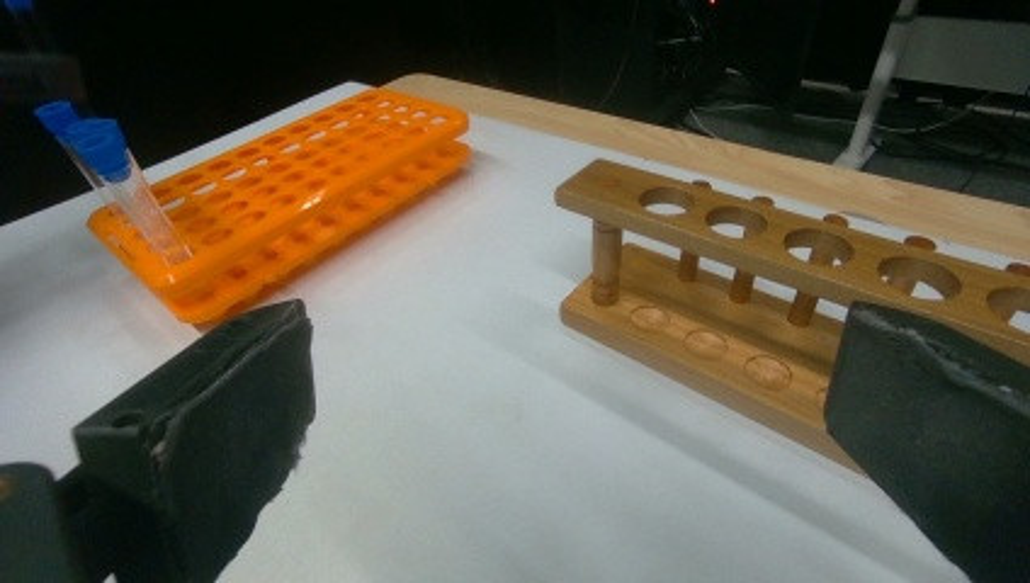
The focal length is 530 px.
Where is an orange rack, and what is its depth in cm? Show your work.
Location: (266, 205)
Edges: (136, 275), (467, 122)
Size in pixels = √((467 - 136)² + (275 - 122)²) = 365 px
Actual size ≈ 23.5 cm
Depth = focal length · actual size / size in pixels = 530 · 23.5 / 365 = 34.1 cm
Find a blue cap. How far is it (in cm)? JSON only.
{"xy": [54, 115], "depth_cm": 27.5}
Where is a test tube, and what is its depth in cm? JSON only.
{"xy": [100, 149], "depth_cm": 24.1}
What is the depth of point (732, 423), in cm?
23.3
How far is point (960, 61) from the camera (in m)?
1.276
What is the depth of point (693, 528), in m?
0.201
